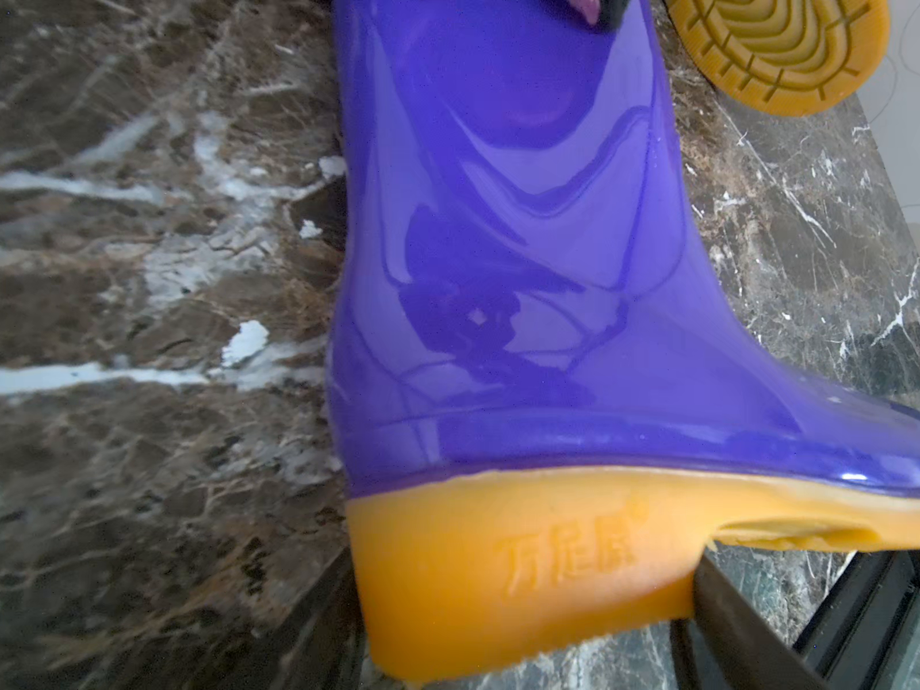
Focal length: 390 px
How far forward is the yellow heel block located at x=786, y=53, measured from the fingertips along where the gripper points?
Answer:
9.3 in
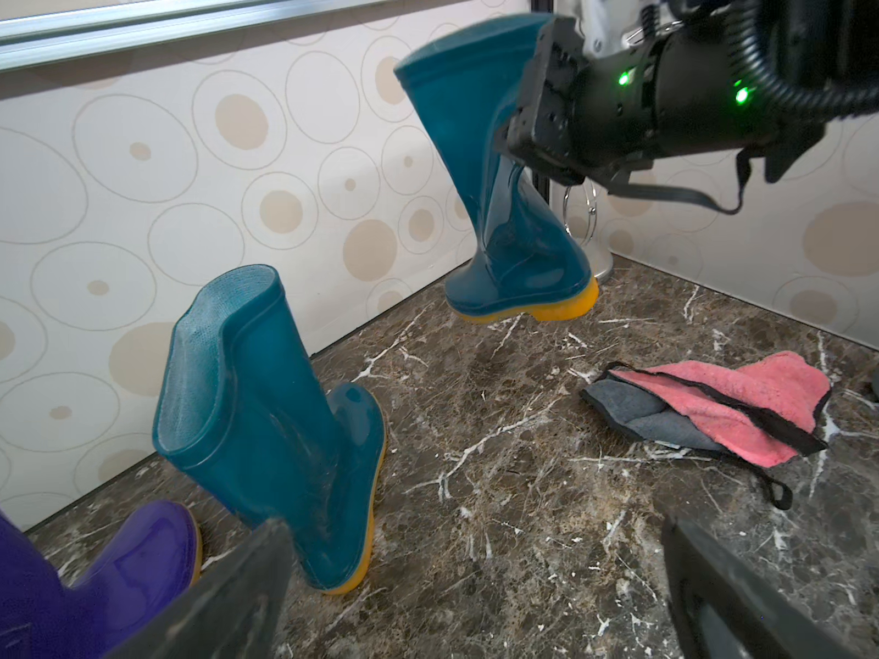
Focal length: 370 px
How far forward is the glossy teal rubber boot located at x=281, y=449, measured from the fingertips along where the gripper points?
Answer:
4.8 in
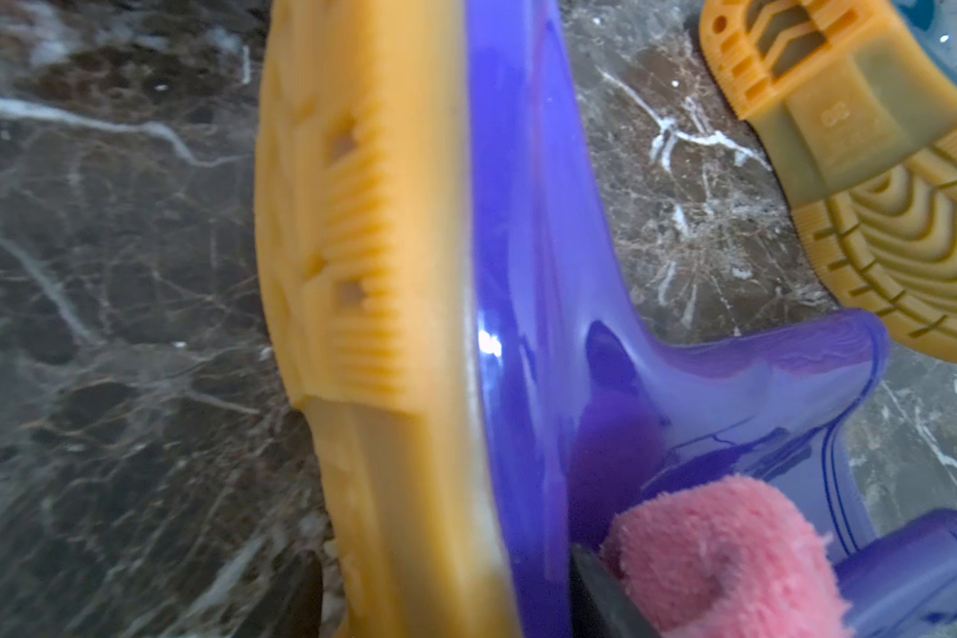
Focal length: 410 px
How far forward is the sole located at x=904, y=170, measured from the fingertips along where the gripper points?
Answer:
5.8 in
